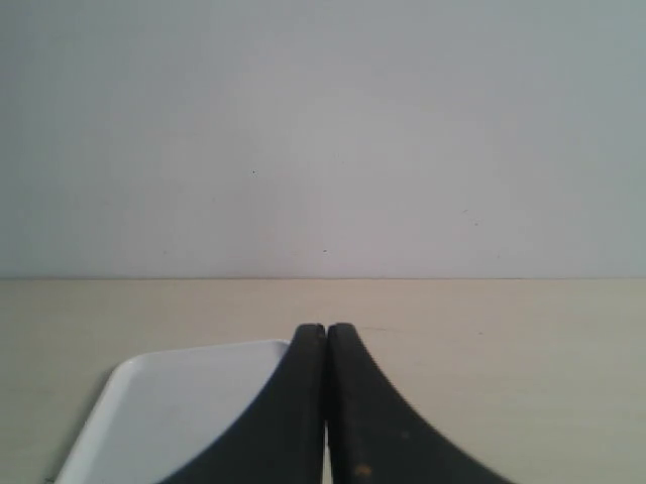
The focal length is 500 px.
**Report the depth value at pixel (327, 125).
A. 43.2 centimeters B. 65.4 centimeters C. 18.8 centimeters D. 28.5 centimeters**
B

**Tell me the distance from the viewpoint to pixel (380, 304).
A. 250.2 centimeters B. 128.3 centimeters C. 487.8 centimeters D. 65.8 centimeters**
D

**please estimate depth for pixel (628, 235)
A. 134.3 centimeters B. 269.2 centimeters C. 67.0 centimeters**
C

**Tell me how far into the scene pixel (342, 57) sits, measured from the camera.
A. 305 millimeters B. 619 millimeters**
B

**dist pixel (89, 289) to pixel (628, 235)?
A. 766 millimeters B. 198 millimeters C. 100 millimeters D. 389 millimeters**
A

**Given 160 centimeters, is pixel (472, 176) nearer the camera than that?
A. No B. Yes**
B

